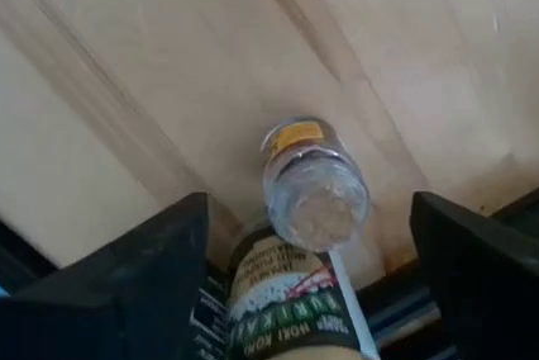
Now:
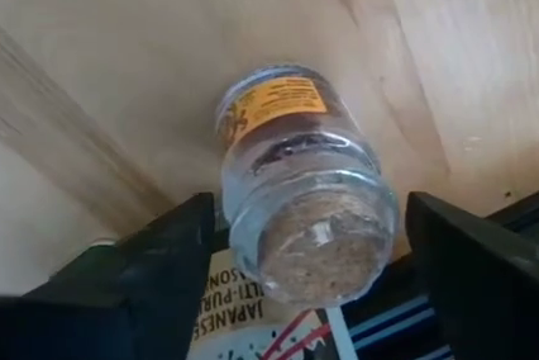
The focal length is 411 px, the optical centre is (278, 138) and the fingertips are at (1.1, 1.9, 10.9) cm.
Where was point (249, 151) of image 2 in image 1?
[278, 163]
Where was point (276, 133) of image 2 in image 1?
[293, 151]
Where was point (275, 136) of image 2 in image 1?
[292, 153]
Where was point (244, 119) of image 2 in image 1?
[276, 146]
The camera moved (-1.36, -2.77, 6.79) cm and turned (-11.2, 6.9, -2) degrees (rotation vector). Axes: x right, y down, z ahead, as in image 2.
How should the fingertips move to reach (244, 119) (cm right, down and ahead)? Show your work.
In image 1: (276, 146)
Lens distortion: small
With the camera's turn undone = (276, 146) rotated by (11.2, -6.9, 2) degrees = (227, 64)
Parallax in y = 64 - 119 = -55 px
Pixels from centre = 64 - 138 = -74 px
Depth = (focal length × move down - pixels from centre × move ahead) / parallax = (411 × (-2.77) - (-74) × 6.79) / (-55) = (-1138.47 - (-502.46)) / (-55) = -636.01 / (-55) = 11.6 cm
Right of the camera = (x - centre x) × depth / focal length = (244 - 278) × 11.6 / 411 = -1.0 cm
Down from the camera = (y - centre y) × depth / focal length = (119 - 138) × 11.6 / 411 = -0.5 cm
Offset = (right, down, depth) - fingertips = (-1.0, -0.5, 11.6) - (1.1, 1.9, 10.9) = (-2.1, -2.4, 0.7) cm
Is that point where the fingertips would close? no
